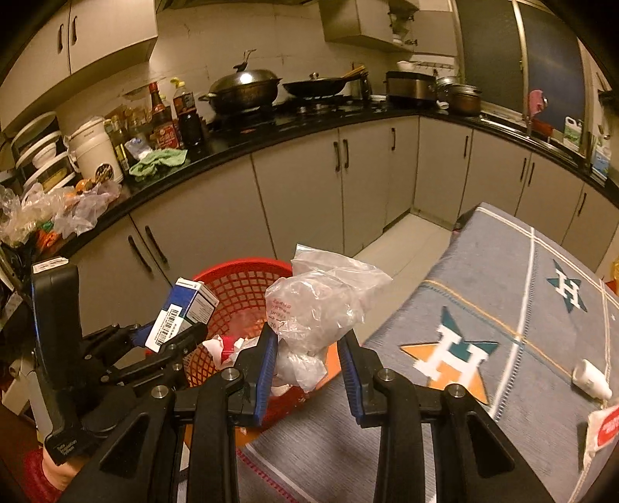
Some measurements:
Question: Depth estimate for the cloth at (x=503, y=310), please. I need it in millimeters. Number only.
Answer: 195

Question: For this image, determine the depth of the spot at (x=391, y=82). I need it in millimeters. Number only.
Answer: 1081

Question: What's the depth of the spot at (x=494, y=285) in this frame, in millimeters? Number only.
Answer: 221

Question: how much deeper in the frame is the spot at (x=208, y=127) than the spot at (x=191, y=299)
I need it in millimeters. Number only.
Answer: 681

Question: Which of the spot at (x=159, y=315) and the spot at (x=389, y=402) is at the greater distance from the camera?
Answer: spot at (x=159, y=315)

